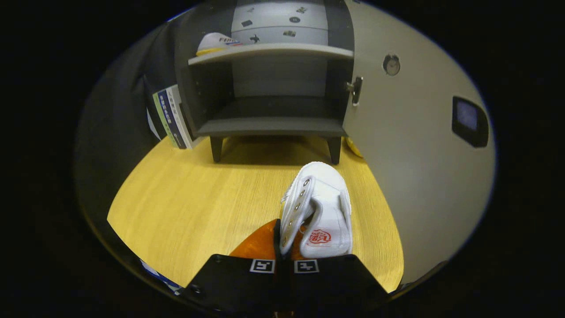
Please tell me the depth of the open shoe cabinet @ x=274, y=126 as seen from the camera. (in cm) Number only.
26.2
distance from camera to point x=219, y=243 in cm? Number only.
18.6
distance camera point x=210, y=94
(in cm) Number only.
27.9
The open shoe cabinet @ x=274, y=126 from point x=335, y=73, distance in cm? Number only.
24.0
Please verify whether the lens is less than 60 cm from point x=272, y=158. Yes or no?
Yes
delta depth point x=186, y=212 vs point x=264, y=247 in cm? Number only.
13.1
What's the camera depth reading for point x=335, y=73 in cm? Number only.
28.4
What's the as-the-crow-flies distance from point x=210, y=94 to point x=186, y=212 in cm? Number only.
31.2
